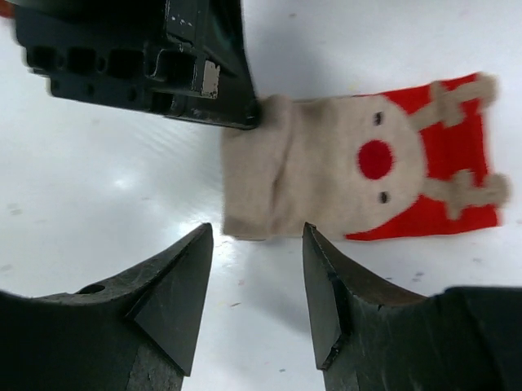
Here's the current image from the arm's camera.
Given the gripper's current pointing direction, how far ahead of the fingertips is the sock at (387,164)?
0.042 m
